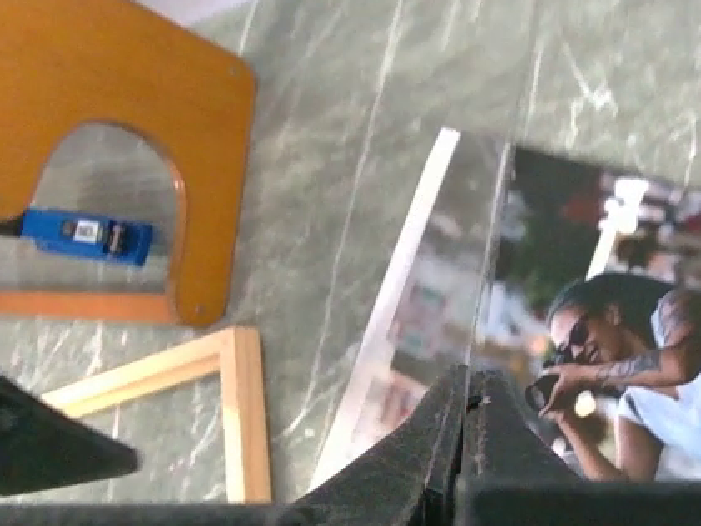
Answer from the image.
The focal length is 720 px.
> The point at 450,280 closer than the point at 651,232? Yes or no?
no
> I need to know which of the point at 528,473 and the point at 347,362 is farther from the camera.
the point at 347,362
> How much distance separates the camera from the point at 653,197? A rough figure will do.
13 in
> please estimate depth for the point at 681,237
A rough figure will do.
12 in
